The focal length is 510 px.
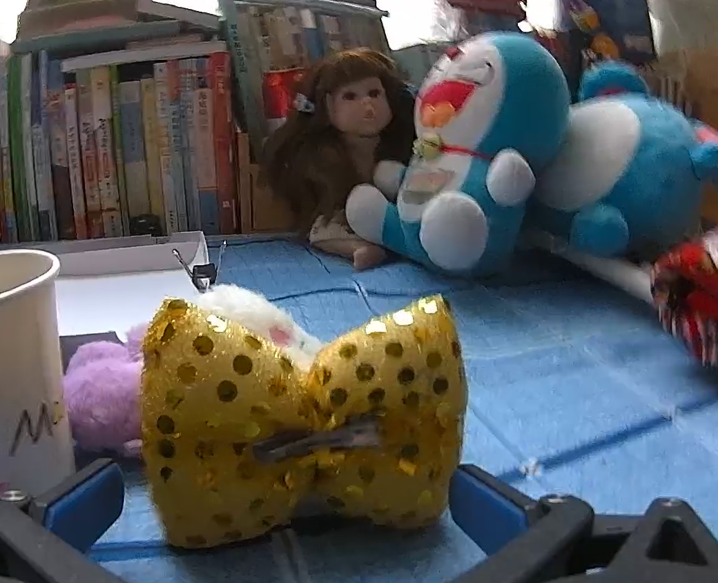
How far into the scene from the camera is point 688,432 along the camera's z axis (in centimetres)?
22.9

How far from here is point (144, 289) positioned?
39.1 centimetres

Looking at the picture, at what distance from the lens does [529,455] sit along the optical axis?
213mm

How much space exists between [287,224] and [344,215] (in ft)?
0.41

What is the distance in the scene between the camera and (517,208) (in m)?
0.40

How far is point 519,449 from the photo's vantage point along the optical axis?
218mm

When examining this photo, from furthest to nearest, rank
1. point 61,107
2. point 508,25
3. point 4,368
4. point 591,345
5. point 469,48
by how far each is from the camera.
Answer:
point 508,25 > point 61,107 > point 469,48 > point 591,345 > point 4,368

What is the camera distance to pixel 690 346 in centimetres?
28.5

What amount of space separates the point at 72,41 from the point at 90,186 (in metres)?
0.19

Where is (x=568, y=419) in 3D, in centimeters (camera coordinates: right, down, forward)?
(10.8, 6.2, 24.1)

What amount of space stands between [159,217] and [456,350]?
1.794 ft

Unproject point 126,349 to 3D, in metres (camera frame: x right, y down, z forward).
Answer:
(-0.105, 0.025, 0.216)

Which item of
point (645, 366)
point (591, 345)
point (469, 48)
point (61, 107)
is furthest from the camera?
point (61, 107)

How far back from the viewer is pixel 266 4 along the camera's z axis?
60.5cm

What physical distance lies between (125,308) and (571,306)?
1.133 feet

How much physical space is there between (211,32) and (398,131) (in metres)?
0.27

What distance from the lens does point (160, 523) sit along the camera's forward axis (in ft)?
0.48

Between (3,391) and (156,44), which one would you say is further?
(156,44)

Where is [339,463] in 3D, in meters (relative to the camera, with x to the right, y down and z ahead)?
(-0.005, 0.054, 0.154)

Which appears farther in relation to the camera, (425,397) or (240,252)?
(240,252)

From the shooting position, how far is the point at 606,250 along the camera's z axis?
0.40 m

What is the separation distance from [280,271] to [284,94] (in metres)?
0.26

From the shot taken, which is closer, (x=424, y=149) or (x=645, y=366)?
(x=645, y=366)
